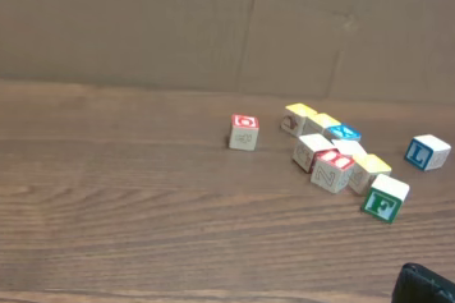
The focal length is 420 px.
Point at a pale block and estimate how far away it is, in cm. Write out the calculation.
Pixel: (299, 111)
Opposite edges: (288, 132), (304, 105)
Span in pixels = √((304 - 288)² + (132 - 105)²) = 31 px
Real span ≈ 4.0 cm
Depth = focal length × real span / span in pixels = 420 × 4.0 / 31 = 54.2 cm
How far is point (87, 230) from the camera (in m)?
0.347
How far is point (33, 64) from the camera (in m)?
0.594
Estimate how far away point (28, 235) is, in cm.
33.6
